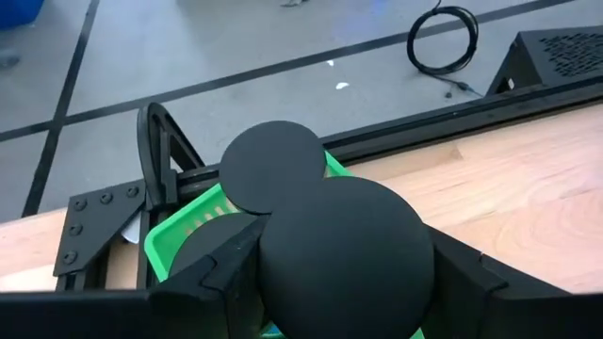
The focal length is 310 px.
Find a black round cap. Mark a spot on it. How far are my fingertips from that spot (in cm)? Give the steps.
Where the fingertips would meet: at (332, 226), depth ≈ 11.0 cm
Black round cap: at (346, 249), depth ≈ 7.7 cm
Forward = object depth - fingertip depth = 7.7 - 11.0 = -3.3 cm
Right of the fingertips ≈ 0.1 cm
Down from the fingertips ≈ 0.0 cm
Distance = sqrt(forward^2 + right^2 + down^2) = sqrt((-3.3)^2 + 0.1^2 + 0.0^2) = 3.3 cm
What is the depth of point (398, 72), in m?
1.391
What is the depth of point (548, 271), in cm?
18.4
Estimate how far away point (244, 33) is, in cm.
169.1
